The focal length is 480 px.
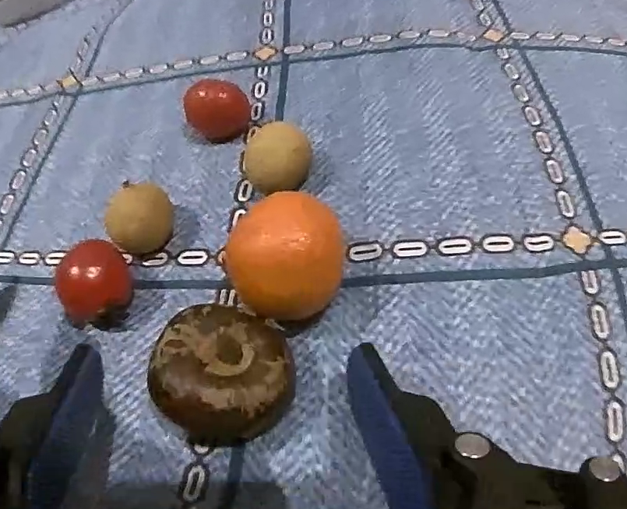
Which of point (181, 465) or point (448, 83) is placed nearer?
point (181, 465)

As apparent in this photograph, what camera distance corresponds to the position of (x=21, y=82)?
0.888ft

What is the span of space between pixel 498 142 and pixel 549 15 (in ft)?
0.395

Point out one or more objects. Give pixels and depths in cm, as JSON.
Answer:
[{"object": "dark brown fruit", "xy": [220, 373], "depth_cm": 12.3}]

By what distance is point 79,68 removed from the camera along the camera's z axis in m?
0.265

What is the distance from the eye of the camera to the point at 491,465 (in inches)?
3.02

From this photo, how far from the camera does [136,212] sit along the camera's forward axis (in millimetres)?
163

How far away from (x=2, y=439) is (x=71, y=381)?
0.080 feet

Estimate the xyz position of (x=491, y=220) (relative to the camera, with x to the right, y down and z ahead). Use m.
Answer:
(0.064, -0.011, 0.164)

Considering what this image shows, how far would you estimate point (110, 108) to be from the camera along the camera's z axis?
0.236 m

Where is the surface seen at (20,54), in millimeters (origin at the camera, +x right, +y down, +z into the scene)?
(-221, -157, 297)

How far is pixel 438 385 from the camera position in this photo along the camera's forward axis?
0.444 ft

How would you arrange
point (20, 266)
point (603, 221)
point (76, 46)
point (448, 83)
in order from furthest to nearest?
point (76, 46)
point (448, 83)
point (20, 266)
point (603, 221)

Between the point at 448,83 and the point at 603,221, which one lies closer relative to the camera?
the point at 603,221

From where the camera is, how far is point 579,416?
0.122 meters

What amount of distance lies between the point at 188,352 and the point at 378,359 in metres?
0.051

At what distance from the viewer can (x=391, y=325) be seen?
149 mm

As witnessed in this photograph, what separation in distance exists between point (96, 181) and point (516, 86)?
0.667 ft
